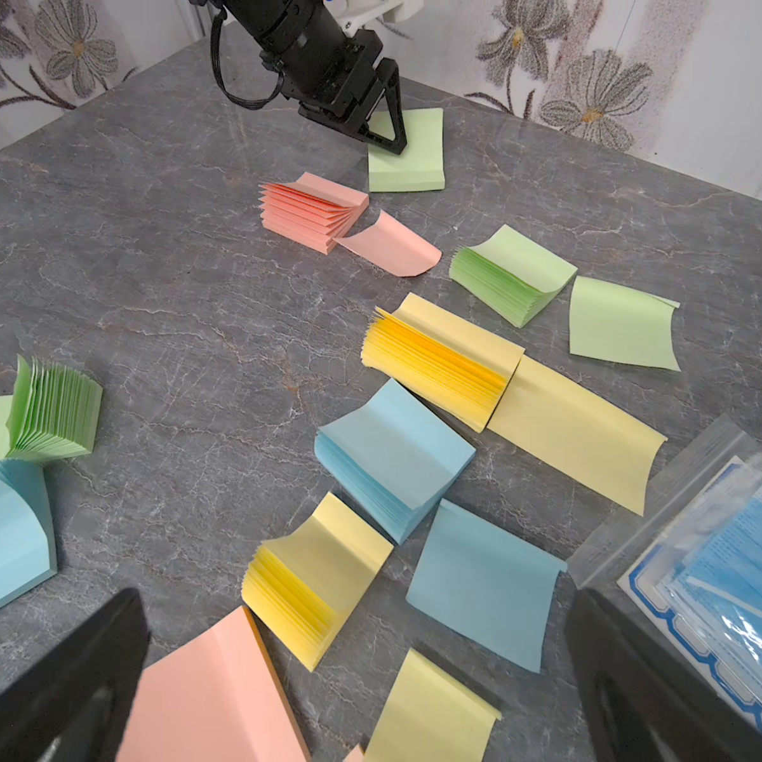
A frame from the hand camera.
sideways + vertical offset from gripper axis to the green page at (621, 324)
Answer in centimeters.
Right by 21.5 cm; down by 3.7 cm.
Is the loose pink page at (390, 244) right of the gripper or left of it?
Right.
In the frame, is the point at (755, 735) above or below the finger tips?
Below.
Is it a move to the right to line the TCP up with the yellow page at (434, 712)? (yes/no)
Yes.
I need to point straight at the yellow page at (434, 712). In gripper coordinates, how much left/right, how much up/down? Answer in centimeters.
Right by 4.1 cm; down by 16.5 cm.
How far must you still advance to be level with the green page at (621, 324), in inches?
Roughly 10.6 in.
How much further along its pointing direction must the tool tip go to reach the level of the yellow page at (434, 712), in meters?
Roughly 0.066 m.
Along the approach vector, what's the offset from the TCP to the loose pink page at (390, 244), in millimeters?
Roughly 359 mm.
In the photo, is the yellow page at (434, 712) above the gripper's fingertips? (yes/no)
No.
